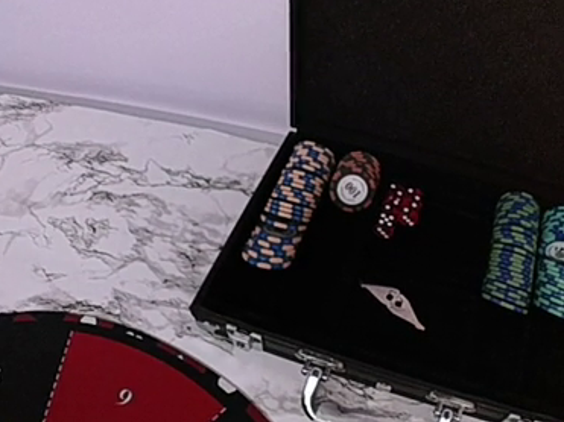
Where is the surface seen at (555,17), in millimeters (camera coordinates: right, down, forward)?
(194, -140, 323)

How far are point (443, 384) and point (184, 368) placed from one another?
186 mm

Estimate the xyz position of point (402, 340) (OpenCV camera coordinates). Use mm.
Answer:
(90, 96, 377)

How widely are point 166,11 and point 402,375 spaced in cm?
38.9

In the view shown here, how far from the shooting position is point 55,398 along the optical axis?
354mm

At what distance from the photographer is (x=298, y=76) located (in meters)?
0.45

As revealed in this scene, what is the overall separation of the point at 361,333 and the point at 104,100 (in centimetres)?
40.7

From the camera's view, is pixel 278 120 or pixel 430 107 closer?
pixel 430 107

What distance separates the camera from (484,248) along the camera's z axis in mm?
423

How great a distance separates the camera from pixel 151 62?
535 mm

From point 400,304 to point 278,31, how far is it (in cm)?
25.9

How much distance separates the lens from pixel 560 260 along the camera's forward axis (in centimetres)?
39.7

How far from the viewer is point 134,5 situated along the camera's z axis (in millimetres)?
484

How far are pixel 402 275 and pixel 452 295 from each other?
0.04 m

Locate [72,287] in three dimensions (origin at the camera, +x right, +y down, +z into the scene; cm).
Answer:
(-18.0, 6.4, 42.2)

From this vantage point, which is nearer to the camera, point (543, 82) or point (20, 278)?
point (543, 82)

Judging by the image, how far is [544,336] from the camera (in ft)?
1.16

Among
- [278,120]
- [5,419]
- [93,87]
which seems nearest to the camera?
[5,419]

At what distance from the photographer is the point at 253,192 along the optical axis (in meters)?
0.49

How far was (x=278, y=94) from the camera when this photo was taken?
50.9 centimetres

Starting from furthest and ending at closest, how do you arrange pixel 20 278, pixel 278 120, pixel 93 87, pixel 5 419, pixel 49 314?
pixel 93 87, pixel 278 120, pixel 20 278, pixel 49 314, pixel 5 419

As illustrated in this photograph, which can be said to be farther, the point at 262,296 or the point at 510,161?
the point at 510,161

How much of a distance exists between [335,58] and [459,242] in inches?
7.31
